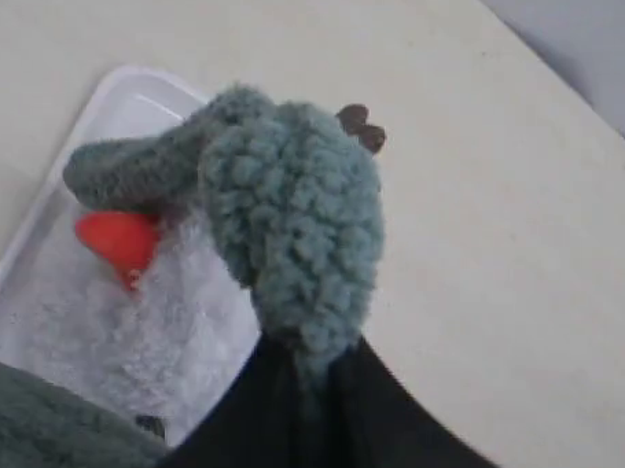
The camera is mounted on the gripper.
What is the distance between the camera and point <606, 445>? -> 0.575 m
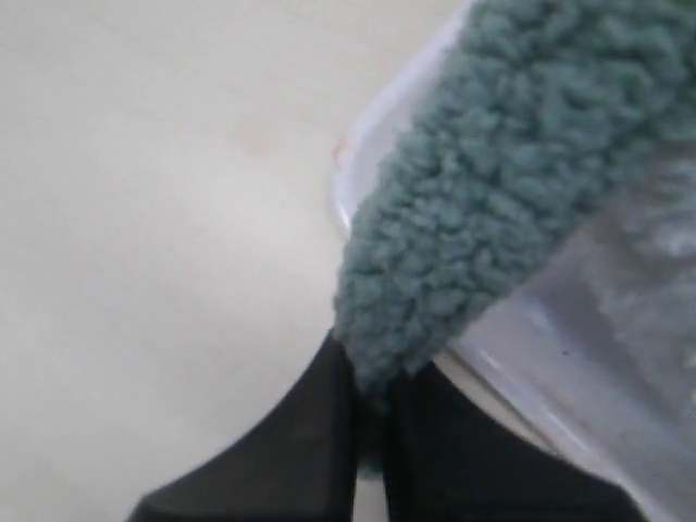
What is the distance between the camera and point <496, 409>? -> 0.145 m
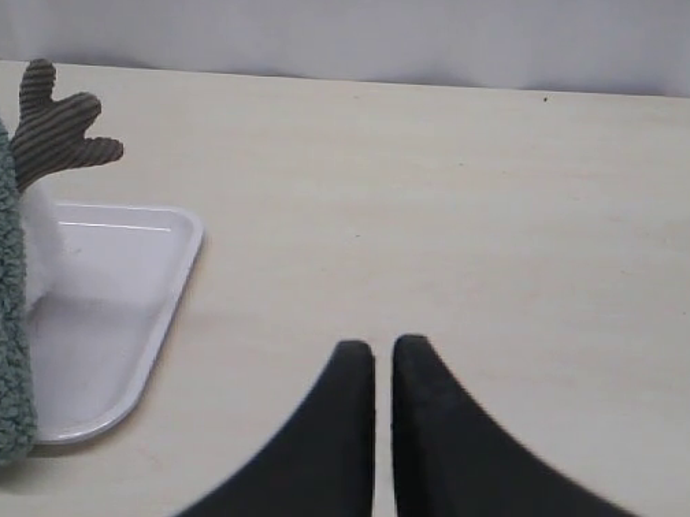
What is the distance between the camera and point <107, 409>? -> 0.346 m
